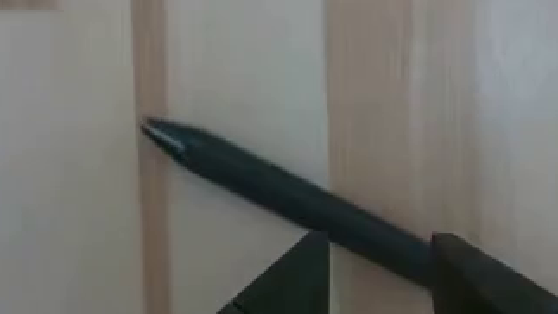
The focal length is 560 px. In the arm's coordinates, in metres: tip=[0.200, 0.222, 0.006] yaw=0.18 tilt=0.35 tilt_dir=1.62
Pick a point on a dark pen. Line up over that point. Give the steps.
Dark pen: at (291, 195)
Spot straight below the gripper: (369, 239)
Offset right in the picture ≈ -0.018 m
Offset up in the picture ≈ 0.009 m
Picture right, in the arm's axes = (cos(yaw), sin(yaw)) = (cos(0.18), sin(0.18)) = (0.984, 0.179)
Picture up, in the arm's axes = (-sin(yaw), cos(yaw)) = (-0.179, 0.984)
Move = offset right × picture right + offset up × picture up = -0.018 × (0.984, 0.179) + 0.009 × (-0.179, 0.984) = (-0.019, 0.006) m
New position = tip + move = (0.200, 0.222) + (-0.019, 0.006) = (0.181, 0.228) m
Length of the move = √((-0.019)² + 0.006²) = 0.01992 m
Lined up already (within 0.02 m)? 0.01992 < 0.02, so yes
